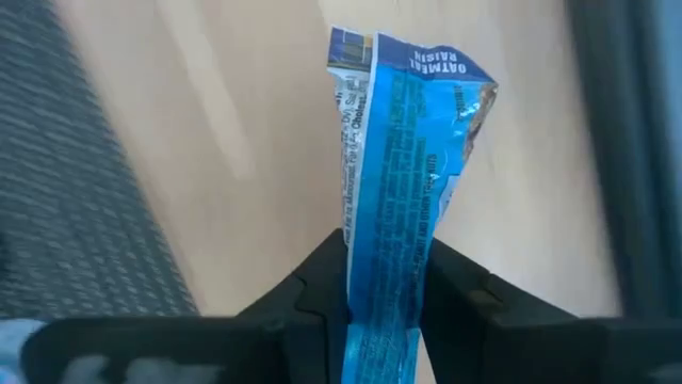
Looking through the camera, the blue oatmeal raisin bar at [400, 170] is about 74 millimeters away.
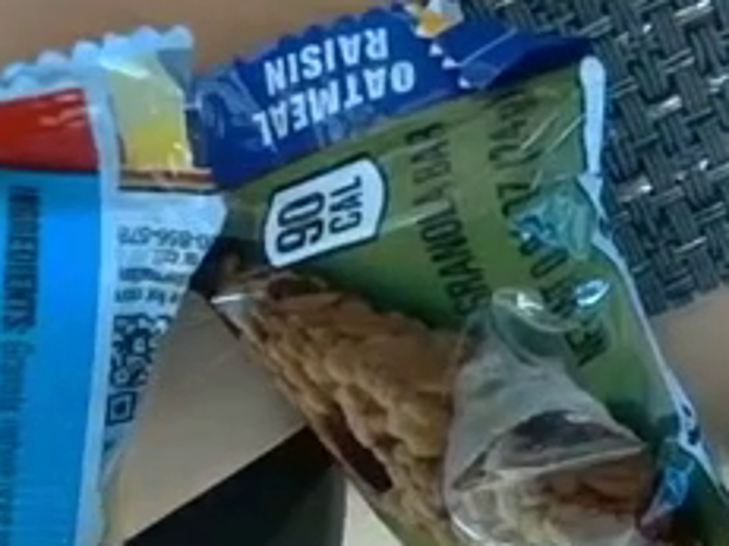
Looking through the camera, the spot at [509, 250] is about 82 millimeters away.
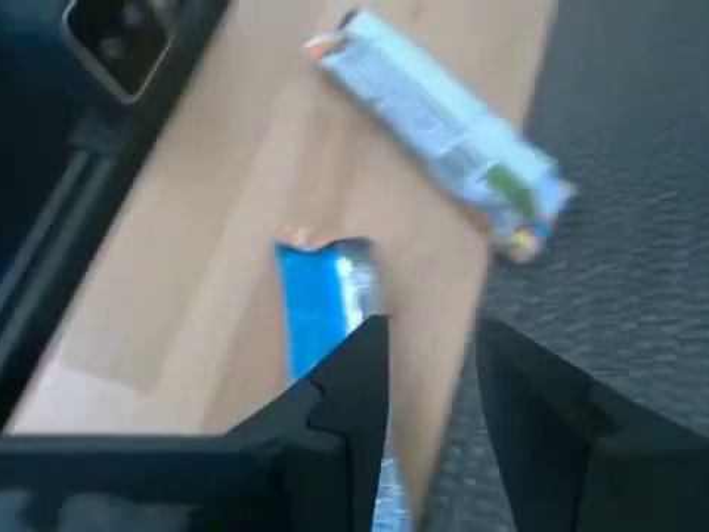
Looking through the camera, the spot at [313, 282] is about 175 millimeters away.
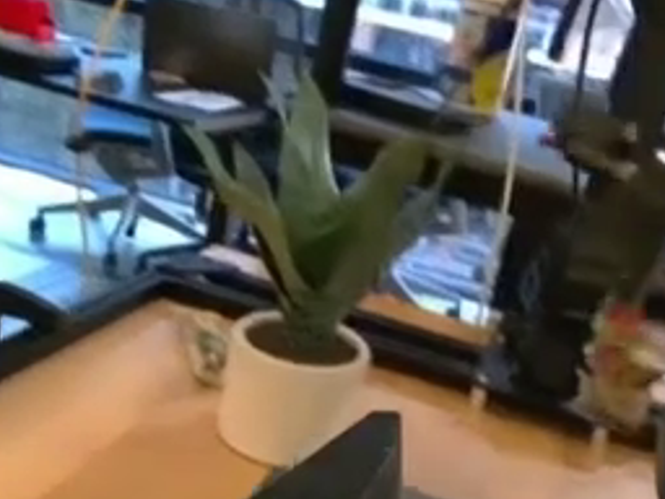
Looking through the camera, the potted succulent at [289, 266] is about 544 millimeters away.
